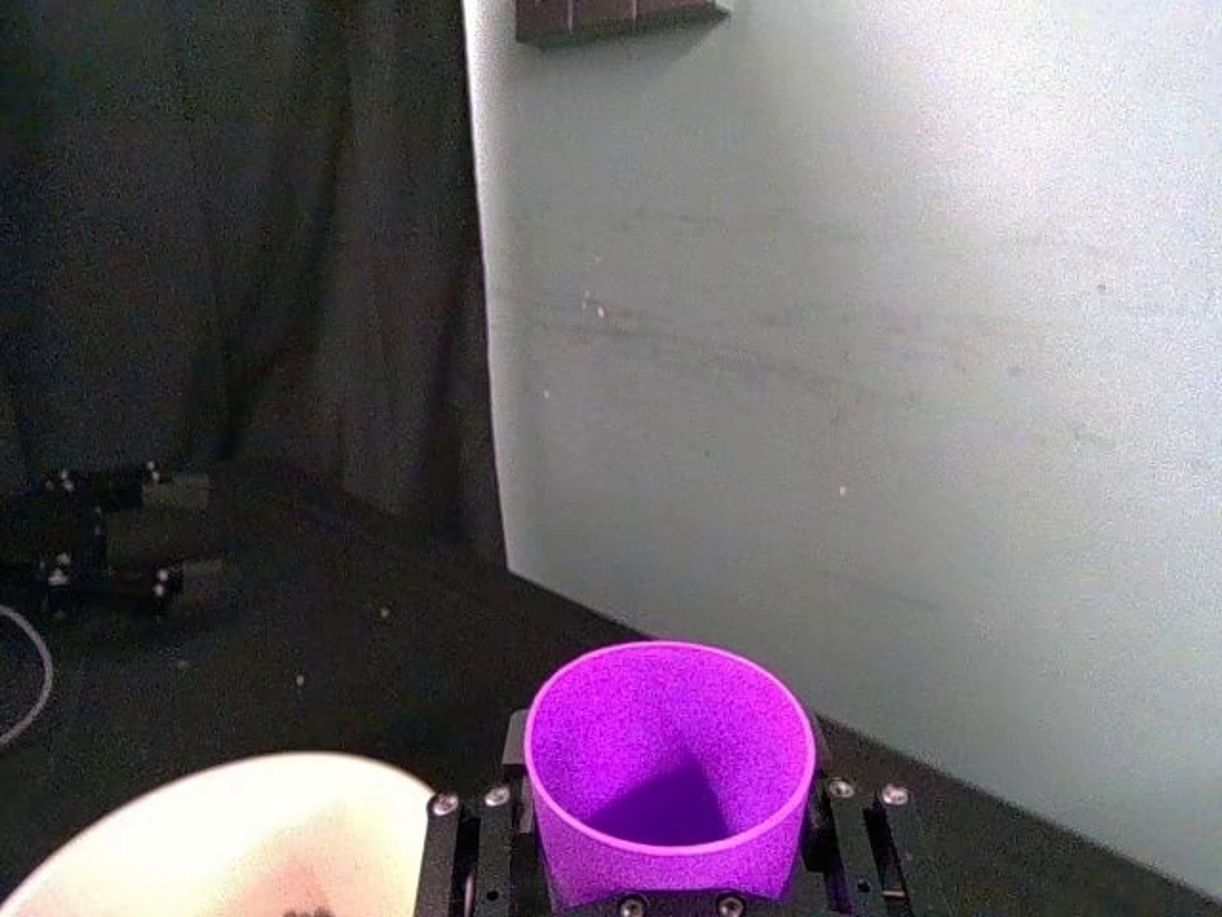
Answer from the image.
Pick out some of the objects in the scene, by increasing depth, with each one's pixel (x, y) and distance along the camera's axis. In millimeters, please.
- white bowl: [304, 833], 276 mm
- black curtain: [230, 228], 794 mm

